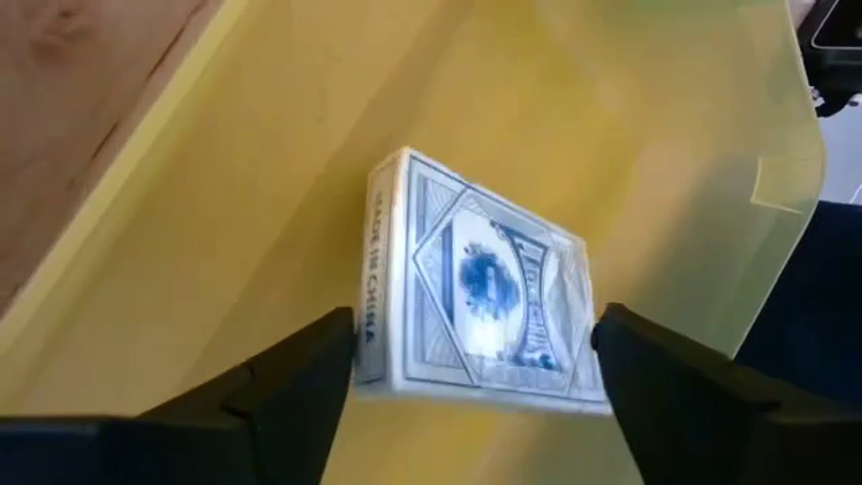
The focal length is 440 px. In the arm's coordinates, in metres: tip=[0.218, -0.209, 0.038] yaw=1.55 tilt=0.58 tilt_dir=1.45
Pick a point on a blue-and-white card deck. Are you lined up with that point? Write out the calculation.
Blue-and-white card deck: pixel (472, 297)
Where the gripper would land: (475, 322)
Error right in the image ≈ 0.002 m
Error up in the image ≈ 0.005 m
Image right, in the arm's axes = (cos(yaw), sin(yaw)) = (cos(1.55), sin(1.55)) = (0.021, 1.000)
Image up, in the arm's axes = (-sin(yaw), cos(yaw)) = (-1.000, 0.021)
Move = error right × image right + error up × image up = 0.002 × (0.021, 1.000) + 0.005 × (-1.000, 0.021) = (-0.005, 0.002) m
Target = tip + move = (0.218, -0.209) + (-0.005, 0.002) = (0.213, -0.207) m
Length of the move = √((-0.005)² + 0.002²) = 0.005 m
Lined up (within 0.02 m)? 0.005 < 0.02, so yes
